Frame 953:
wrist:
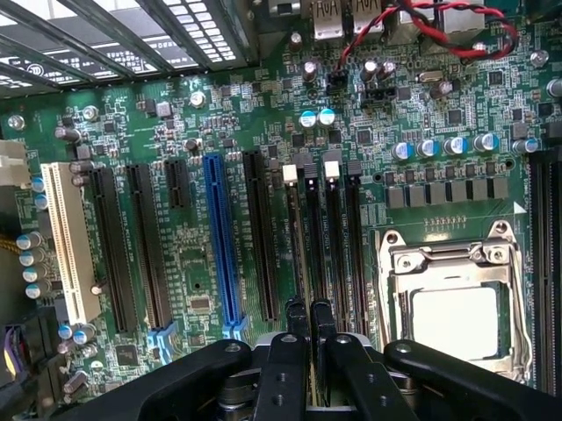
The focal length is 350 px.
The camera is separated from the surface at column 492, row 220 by 17.6 cm.
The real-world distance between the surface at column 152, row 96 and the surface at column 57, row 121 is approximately 5.4 cm.
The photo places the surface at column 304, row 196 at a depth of 17.8 cm.
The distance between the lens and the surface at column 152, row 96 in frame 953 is 17.9 cm.
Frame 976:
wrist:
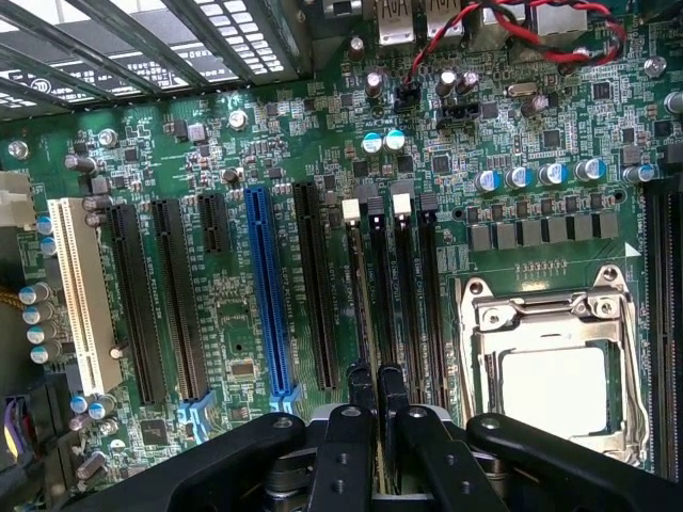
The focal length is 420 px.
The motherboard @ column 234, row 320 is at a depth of 18.8 cm.
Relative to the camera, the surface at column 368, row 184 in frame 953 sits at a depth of 17.8 cm.
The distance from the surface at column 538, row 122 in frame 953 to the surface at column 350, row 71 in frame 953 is 9.7 cm.
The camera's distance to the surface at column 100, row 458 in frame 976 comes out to 19.9 cm.
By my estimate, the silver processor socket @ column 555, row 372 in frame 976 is 17.5 cm from the camera.
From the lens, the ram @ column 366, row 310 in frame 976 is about 17.8 cm away.
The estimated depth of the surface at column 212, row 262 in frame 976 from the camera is 18.6 cm.
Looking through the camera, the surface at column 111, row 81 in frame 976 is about 17.5 cm away.
